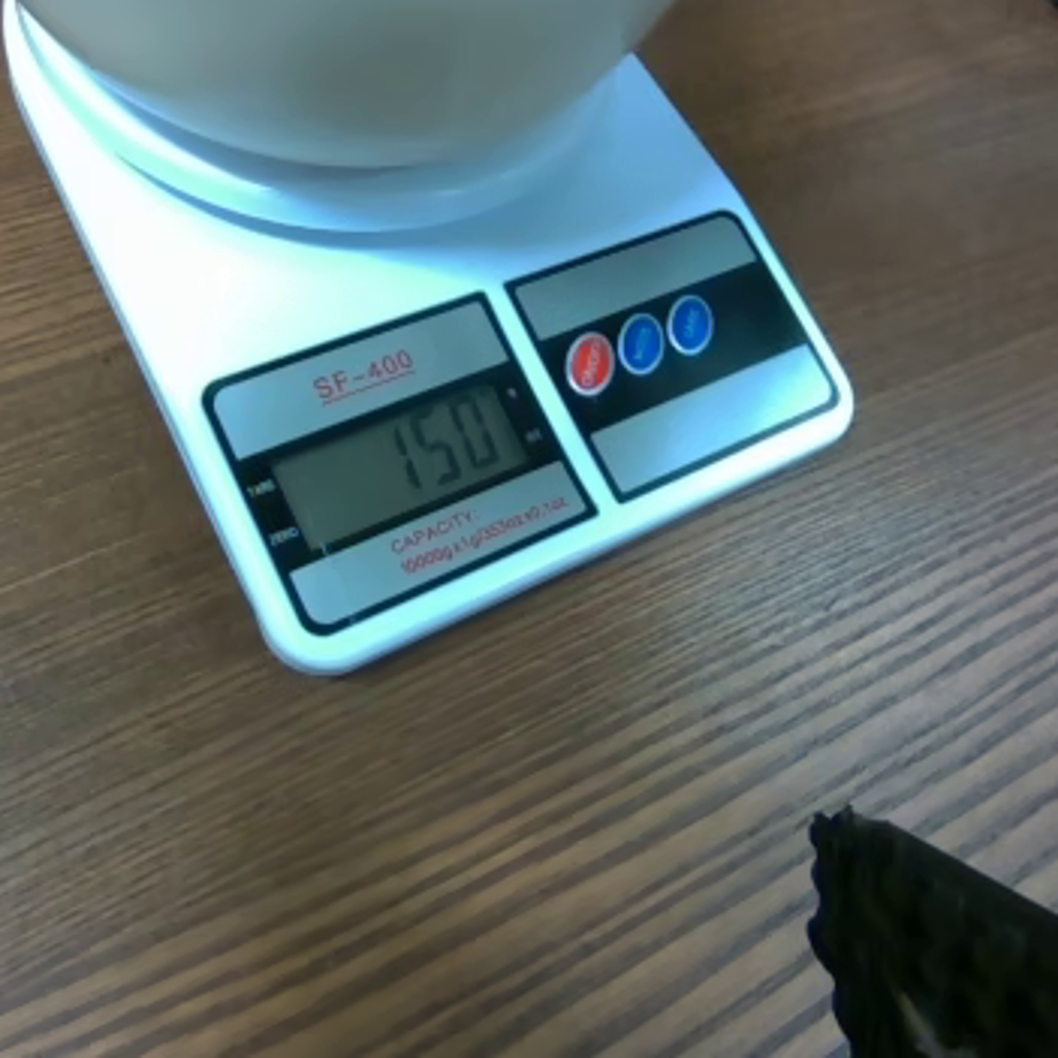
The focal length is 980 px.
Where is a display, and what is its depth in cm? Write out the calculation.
Position in the image: (411, 459)
Endpoints: (382, 419), (419, 508)
Size in pixels = sqrt((419 - 382)^2 + (508 - 419)^2) = 96 px
Physical size ≈ 2.0 cm
Distance from the camera = focal length * physical size / size in pixels = 980 * 2.0 / 96 = 20.4 cm
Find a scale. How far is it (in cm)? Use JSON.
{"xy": [483, 354], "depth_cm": 21.1}
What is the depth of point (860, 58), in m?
0.308
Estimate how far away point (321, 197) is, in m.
0.201
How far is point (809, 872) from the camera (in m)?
0.202
